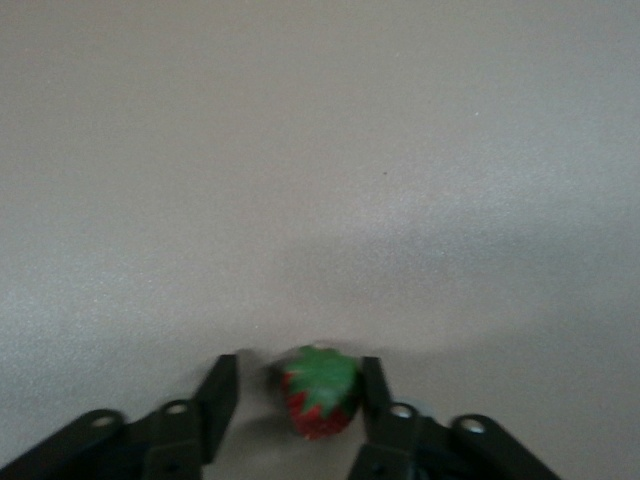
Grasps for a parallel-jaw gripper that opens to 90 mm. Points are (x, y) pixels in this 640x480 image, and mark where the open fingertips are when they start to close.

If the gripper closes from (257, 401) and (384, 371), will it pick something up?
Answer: Yes

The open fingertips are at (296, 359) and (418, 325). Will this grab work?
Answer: No

